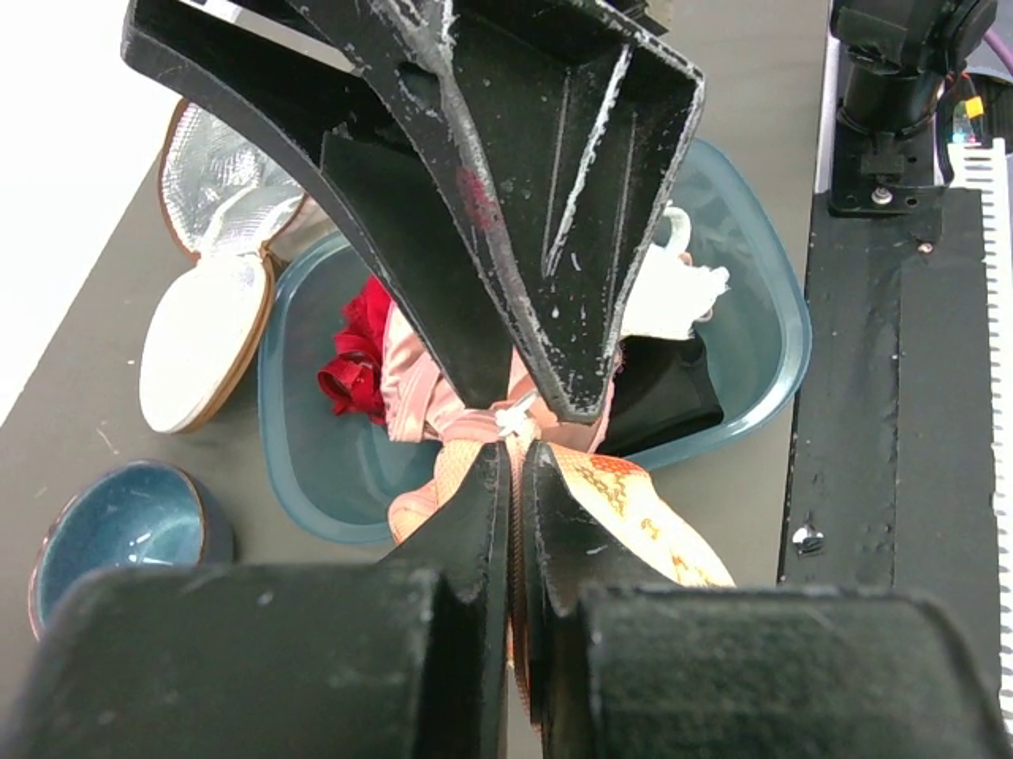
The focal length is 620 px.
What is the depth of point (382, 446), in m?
0.48
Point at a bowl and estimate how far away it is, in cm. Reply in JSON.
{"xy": [146, 514], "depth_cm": 48.3}
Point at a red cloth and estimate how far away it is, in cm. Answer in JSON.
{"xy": [350, 380], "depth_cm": 47.0}
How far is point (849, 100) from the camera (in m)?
0.47
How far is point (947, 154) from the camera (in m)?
0.47
